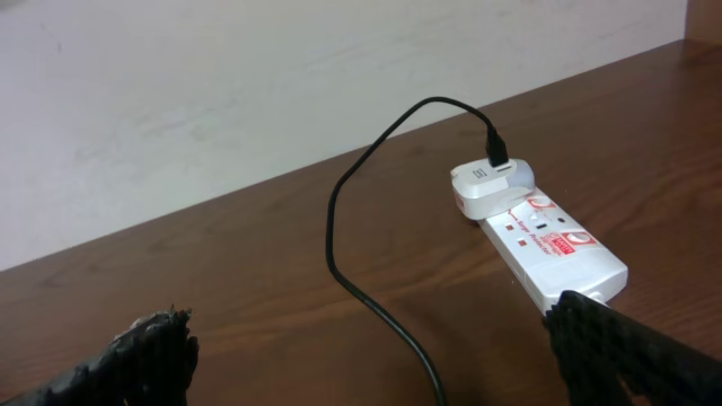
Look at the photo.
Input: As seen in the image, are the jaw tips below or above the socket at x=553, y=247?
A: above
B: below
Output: B
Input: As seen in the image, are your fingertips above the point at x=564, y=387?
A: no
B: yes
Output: B
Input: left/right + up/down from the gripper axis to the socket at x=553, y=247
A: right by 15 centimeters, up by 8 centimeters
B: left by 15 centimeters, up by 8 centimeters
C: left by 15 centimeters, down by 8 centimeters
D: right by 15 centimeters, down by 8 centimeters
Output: D
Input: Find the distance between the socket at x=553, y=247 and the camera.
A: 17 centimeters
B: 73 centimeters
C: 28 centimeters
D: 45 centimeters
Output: C
